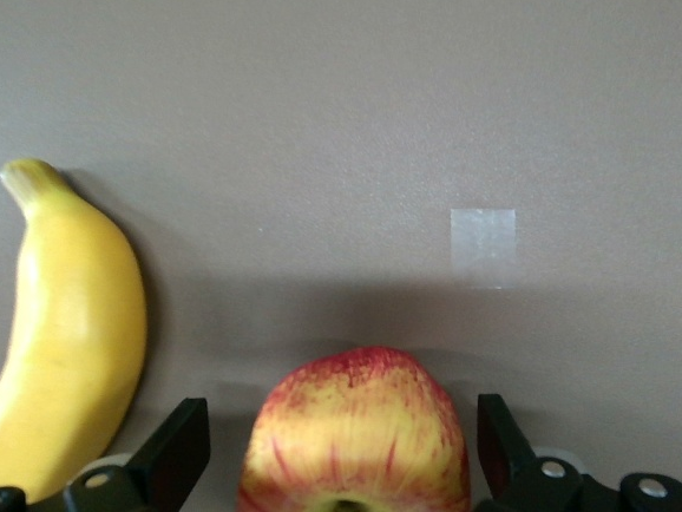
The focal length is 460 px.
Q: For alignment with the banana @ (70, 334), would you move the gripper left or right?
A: left
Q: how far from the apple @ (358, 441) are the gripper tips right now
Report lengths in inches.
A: 1.9 inches
